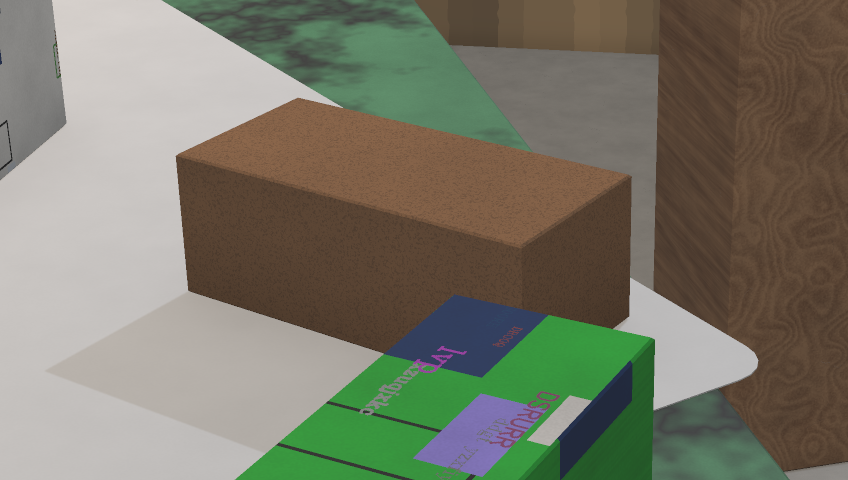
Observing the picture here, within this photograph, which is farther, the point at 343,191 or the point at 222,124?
the point at 222,124

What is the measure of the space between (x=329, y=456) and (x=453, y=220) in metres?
0.19

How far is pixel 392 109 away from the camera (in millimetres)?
890

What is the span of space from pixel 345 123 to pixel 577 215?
0.12 metres

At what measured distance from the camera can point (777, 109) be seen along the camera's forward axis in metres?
1.95

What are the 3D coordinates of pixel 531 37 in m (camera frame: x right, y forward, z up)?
(0.203, 3.528, 0.383)

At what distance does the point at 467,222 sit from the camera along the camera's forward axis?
62.7 cm

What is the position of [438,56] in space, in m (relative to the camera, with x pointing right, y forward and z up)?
(0.007, 0.958, 0.094)

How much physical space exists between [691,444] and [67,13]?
0.56 meters

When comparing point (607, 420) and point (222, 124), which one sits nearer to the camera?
point (607, 420)

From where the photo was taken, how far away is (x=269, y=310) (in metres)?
0.69

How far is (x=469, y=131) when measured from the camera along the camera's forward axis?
2.825 feet

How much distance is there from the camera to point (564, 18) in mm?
3497

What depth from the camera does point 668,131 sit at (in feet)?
7.08

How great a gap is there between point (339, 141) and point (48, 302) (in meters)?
0.13

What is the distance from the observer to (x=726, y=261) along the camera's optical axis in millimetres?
2026

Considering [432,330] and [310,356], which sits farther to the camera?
[310,356]

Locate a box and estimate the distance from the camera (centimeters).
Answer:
(396,225), 63.8 centimeters
